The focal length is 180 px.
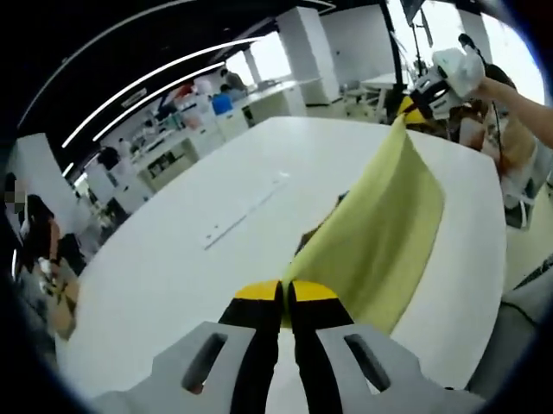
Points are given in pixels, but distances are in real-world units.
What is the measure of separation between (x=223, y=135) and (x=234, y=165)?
1741mm

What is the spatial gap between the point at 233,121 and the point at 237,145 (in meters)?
1.595

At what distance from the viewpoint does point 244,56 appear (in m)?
4.548

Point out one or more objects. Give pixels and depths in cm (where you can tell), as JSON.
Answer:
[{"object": "thin strip", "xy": [246, 211], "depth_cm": 44.4}, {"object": "counter", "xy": [173, 277], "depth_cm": 34.6}, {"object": "garment", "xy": [380, 228]}]

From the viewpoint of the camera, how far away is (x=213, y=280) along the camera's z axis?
1.040ft

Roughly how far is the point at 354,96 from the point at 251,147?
2867mm

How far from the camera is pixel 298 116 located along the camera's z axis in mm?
2902

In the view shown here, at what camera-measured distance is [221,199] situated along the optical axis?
0.522 meters

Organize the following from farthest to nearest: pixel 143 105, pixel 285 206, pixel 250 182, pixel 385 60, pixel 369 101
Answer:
1. pixel 143 105
2. pixel 385 60
3. pixel 369 101
4. pixel 250 182
5. pixel 285 206

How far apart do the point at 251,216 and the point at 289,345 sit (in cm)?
29.4

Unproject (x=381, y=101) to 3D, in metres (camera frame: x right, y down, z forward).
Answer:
(1.121, -1.175, 1.660)

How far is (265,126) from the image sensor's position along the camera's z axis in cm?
97.1

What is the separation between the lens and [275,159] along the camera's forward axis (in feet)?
2.010

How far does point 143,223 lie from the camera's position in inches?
23.09

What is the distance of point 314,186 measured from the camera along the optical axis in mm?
443

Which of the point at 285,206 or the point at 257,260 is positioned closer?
the point at 257,260

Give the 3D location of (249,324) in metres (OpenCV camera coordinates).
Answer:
(-0.015, 0.053, 0.066)

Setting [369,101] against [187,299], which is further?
[369,101]
